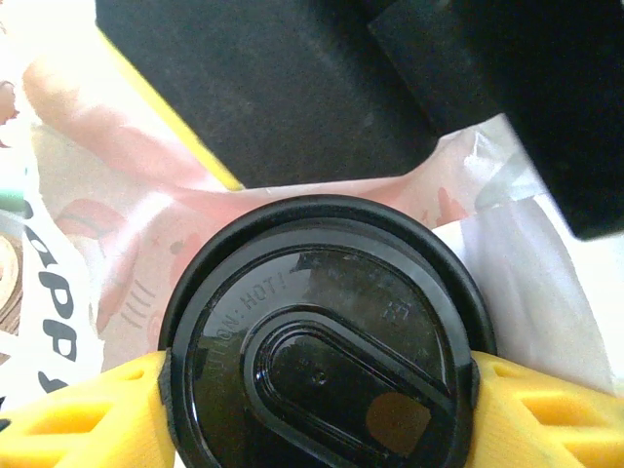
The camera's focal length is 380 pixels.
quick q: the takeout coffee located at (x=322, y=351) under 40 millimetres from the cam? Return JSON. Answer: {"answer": false}
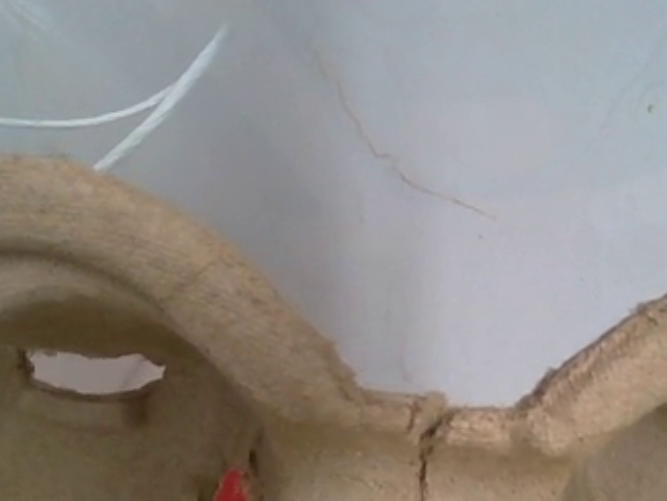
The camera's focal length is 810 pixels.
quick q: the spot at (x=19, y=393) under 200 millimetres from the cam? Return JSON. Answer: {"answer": true}
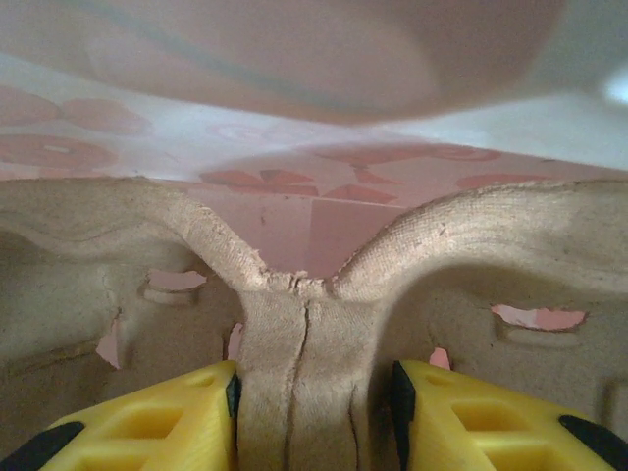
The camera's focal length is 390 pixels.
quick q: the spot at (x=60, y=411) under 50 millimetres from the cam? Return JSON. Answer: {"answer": false}
